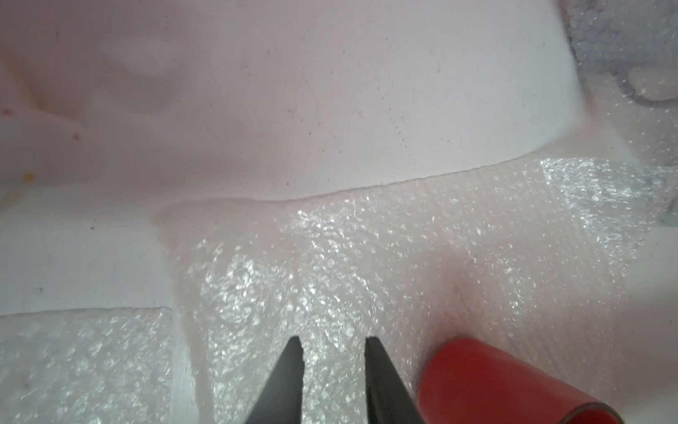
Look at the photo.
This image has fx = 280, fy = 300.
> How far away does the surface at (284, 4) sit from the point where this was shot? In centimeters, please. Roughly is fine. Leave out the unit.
15
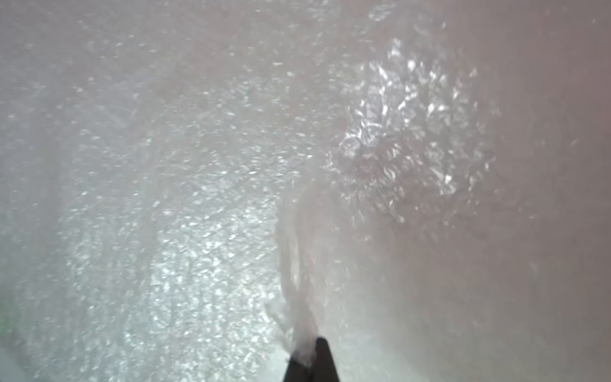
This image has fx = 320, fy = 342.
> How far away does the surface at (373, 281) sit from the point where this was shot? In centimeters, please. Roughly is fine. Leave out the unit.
18
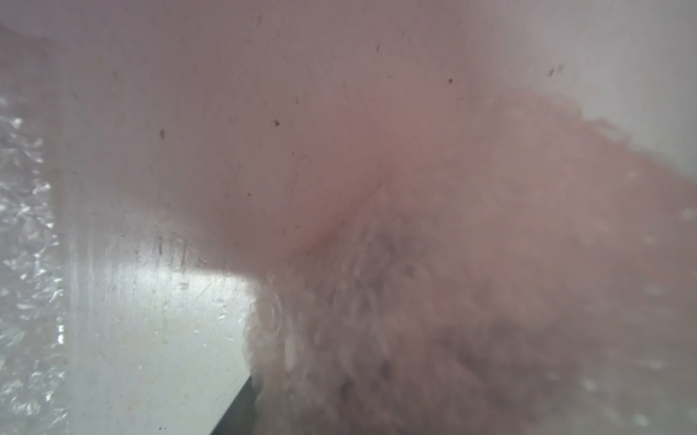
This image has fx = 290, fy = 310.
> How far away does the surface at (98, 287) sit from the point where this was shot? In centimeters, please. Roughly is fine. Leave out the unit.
9
